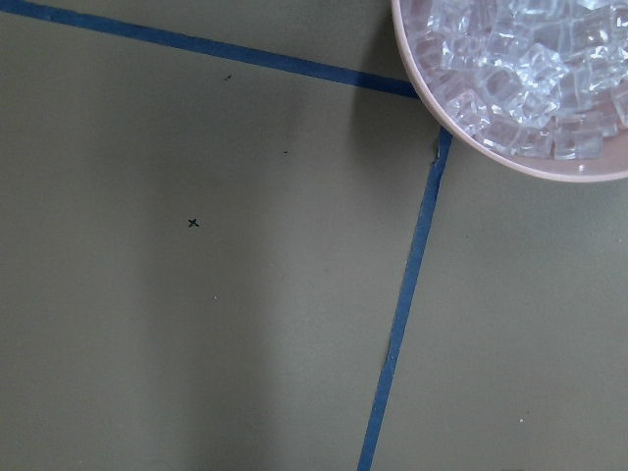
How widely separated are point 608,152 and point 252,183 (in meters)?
0.230

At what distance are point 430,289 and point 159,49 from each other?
0.863 feet

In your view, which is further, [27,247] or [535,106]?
[27,247]

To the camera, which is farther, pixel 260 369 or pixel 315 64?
pixel 260 369

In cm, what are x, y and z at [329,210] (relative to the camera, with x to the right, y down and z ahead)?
(1.0, -1.7, 33.6)

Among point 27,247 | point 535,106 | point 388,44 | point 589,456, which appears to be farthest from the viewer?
point 589,456

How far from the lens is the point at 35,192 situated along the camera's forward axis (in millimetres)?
334

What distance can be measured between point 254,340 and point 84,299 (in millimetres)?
133

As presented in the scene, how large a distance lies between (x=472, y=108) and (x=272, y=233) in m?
0.161

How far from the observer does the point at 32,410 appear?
1.182 feet

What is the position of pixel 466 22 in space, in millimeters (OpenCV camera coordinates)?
(87, -123, 262)

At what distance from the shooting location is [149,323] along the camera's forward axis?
35.0cm

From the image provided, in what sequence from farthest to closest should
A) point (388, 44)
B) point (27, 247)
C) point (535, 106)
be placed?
point (27, 247)
point (388, 44)
point (535, 106)

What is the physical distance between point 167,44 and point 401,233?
0.215m

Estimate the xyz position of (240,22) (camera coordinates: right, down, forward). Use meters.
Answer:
(-0.052, -0.148, 0.316)

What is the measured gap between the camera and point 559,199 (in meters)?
0.334

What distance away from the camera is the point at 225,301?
13.66 inches

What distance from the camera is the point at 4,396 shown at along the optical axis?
1.176ft

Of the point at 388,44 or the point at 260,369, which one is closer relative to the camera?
the point at 388,44

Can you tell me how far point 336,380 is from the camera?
1.168 ft

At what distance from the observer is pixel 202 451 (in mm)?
365

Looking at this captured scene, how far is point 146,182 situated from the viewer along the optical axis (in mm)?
333

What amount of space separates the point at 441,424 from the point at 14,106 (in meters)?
0.401
